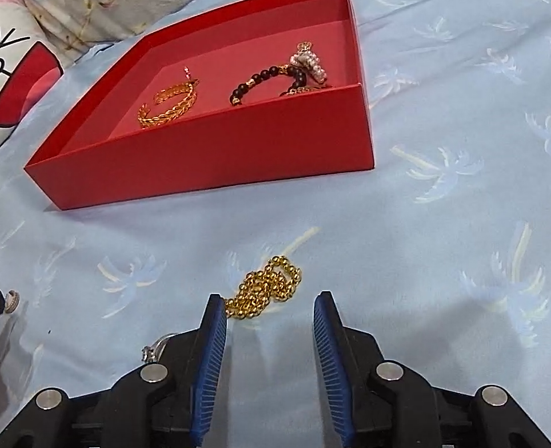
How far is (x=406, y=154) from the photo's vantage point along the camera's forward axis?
0.176 metres

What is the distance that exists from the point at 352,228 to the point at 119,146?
5.32 inches

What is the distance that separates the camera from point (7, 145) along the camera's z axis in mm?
474

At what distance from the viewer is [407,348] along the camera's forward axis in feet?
0.376

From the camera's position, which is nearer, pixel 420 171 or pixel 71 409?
pixel 71 409

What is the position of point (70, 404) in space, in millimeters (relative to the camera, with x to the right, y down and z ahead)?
(-47, 42, 64)

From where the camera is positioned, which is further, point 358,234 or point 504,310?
point 358,234

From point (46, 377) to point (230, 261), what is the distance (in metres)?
0.123

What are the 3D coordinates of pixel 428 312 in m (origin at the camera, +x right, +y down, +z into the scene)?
(0.057, 0.033, 0.120)

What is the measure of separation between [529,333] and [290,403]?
3.57 inches

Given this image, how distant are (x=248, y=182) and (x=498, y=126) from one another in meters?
0.149

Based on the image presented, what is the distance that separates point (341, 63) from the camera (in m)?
0.259

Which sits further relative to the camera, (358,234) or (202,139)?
(202,139)

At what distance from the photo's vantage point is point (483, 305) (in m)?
0.113

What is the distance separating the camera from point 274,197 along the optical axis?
0.603ft

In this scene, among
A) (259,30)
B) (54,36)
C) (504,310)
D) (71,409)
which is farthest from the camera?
(54,36)

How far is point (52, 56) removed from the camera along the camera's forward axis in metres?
0.527

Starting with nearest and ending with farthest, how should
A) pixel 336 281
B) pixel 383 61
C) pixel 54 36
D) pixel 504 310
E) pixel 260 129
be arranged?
pixel 504 310
pixel 336 281
pixel 260 129
pixel 383 61
pixel 54 36

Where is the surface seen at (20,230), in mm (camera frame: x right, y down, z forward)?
(-228, 7, 258)

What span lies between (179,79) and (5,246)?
24.2 cm

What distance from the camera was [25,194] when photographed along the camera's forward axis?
0.990ft

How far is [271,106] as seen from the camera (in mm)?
154

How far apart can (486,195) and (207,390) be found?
14.2 centimetres
